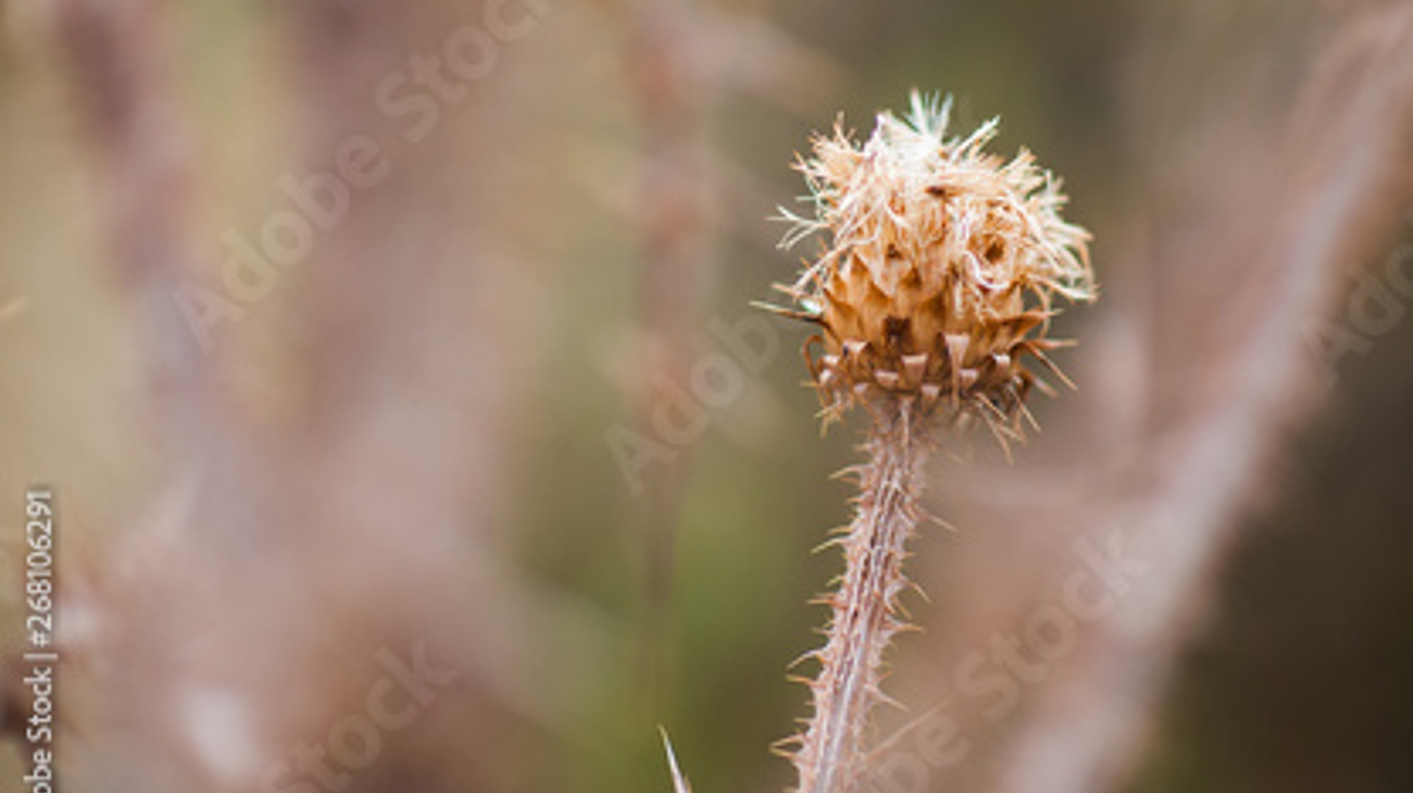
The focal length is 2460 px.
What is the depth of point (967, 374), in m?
0.182
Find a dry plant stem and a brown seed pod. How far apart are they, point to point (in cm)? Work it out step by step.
Dry plant stem: pixel (858, 628), depth ≈ 18.7 cm
Brown seed pod: pixel (933, 269), depth ≈ 18.4 cm
Gap in the image plane ≈ 2.8 cm
Depth gap = 18.7 - 18.4 = 0.3 cm
Straight-line distance = sqrt(gap in the image plane^2 + depth gap^2) = sqrt(2.8^2 + 0.3^2) = 2.8 cm
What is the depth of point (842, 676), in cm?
18.6
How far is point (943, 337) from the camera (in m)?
0.184
